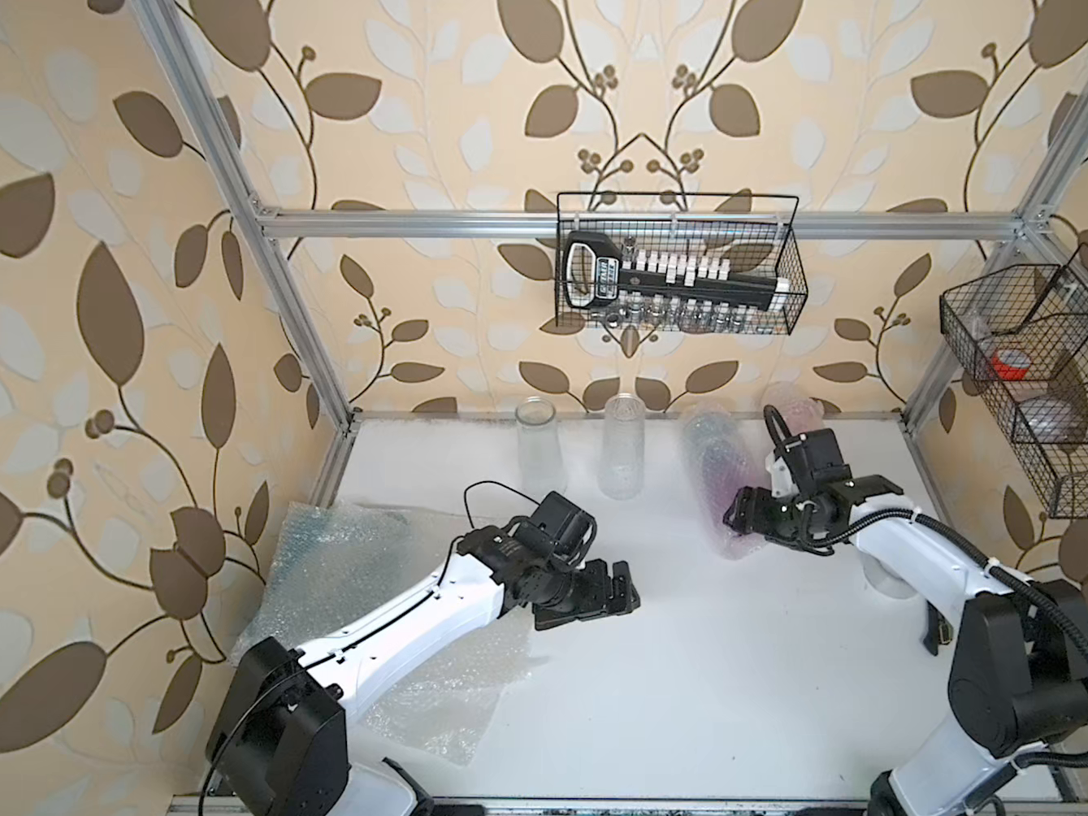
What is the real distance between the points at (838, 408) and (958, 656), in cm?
84.4
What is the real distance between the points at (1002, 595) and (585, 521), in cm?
38.8
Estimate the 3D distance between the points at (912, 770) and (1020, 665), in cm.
22.7
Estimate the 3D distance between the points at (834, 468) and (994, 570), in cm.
24.8
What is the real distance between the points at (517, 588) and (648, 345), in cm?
68.5
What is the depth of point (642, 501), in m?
1.103
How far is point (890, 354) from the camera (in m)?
1.146
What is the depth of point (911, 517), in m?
0.592
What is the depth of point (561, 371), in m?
1.186
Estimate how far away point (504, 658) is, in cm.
89.6
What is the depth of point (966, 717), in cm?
50.6
